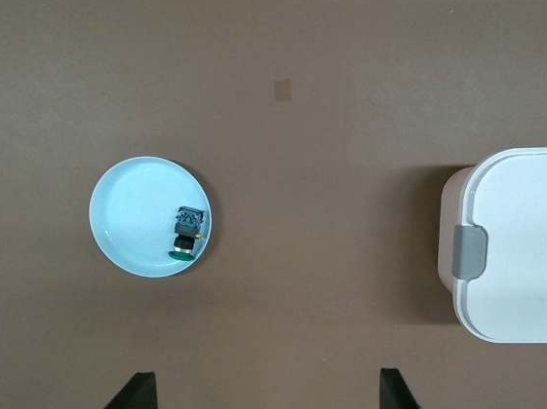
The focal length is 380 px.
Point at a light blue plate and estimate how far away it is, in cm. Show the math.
Location: (138, 196)
Opposite edges: (90, 217), (211, 217)
Apparent size = 211 - 90 = 121 px
Actual size: about 18.4 cm
Distance from the camera = focal length * actual size / apparent size = 380 * 18.4 / 121 = 57.8 cm
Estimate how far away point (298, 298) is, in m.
0.611
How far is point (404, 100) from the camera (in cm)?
55.6
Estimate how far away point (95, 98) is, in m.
0.559
